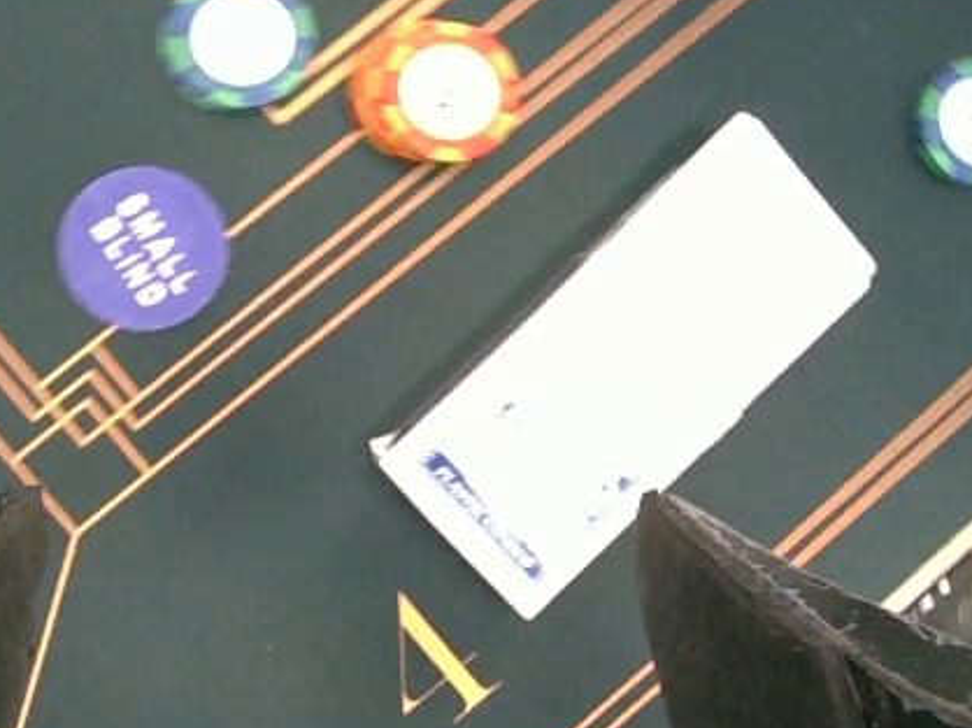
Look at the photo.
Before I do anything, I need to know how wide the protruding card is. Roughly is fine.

approx. 7 cm

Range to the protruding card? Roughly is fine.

approx. 30 cm

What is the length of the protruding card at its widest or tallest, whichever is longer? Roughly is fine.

approx. 15 cm

